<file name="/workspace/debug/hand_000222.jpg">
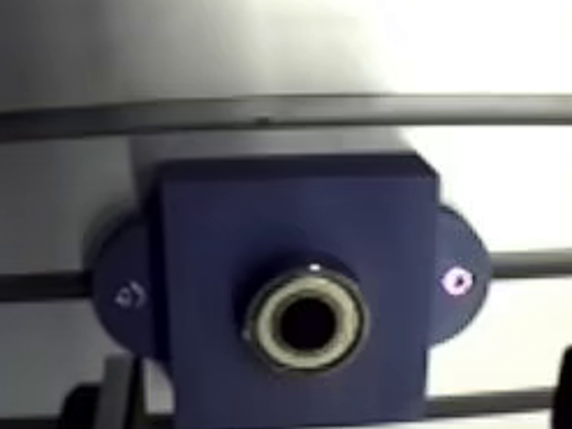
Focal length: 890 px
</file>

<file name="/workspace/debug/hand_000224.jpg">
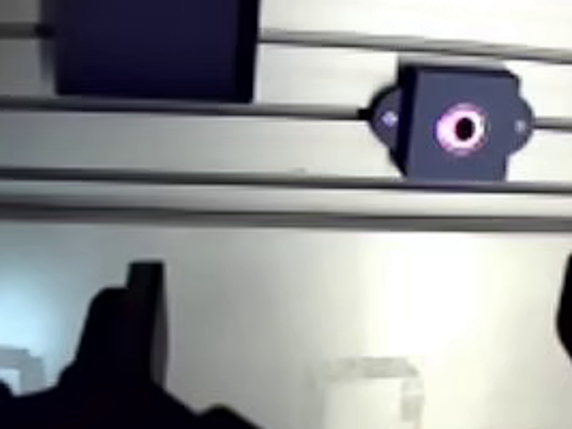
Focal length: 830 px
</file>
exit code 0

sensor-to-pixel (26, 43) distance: 51.0 cm
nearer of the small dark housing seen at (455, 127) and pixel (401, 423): the small dark housing seen at (455, 127)
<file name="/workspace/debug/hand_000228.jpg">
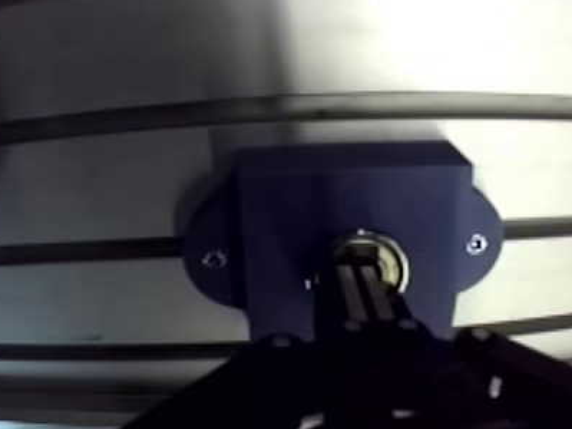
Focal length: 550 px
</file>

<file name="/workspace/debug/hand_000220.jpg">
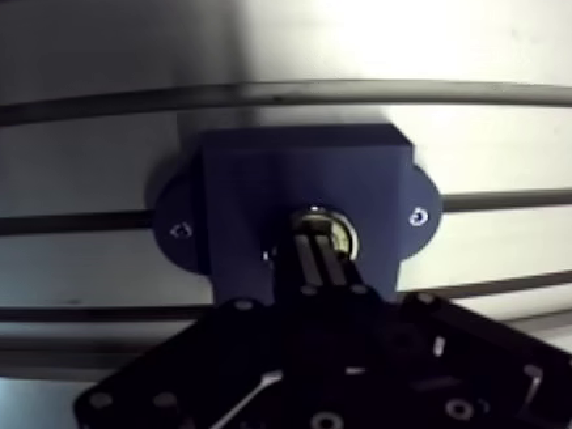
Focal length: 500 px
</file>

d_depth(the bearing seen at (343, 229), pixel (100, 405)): 8.9 cm
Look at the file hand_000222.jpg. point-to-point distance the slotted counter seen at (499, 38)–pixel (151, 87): 10.1 cm
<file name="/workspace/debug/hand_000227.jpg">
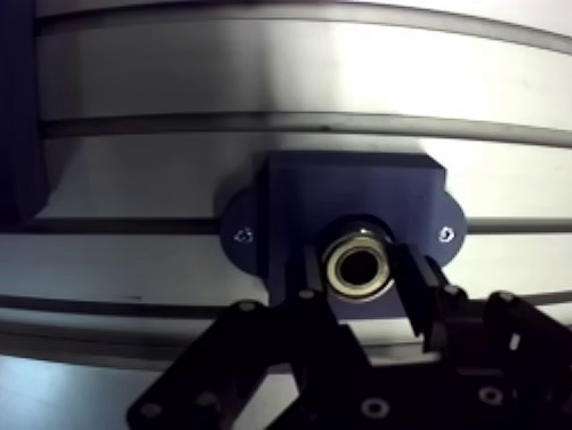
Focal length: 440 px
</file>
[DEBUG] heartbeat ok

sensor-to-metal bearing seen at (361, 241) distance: 17.4 cm
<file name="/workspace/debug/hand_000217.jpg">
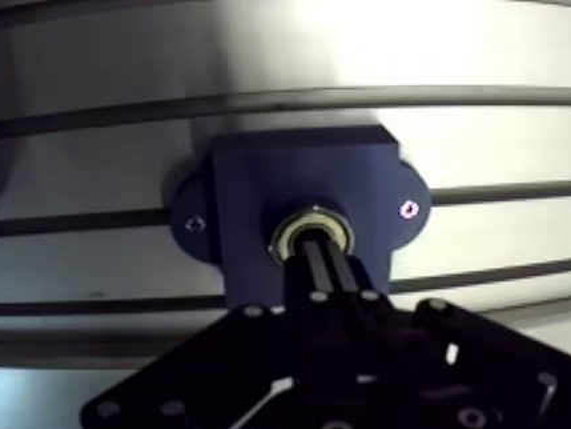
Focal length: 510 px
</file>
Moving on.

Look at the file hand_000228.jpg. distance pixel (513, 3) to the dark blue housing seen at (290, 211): 10.6 cm
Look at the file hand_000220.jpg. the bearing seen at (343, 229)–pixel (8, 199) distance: 13.7 cm
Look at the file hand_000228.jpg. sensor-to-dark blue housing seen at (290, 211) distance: 17.1 cm
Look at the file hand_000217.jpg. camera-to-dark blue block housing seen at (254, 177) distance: 20.0 cm
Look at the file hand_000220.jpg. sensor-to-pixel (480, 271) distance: 23.5 cm
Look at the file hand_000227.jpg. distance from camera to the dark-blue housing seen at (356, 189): 17.7 cm
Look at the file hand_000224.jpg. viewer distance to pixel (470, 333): 62.8 cm
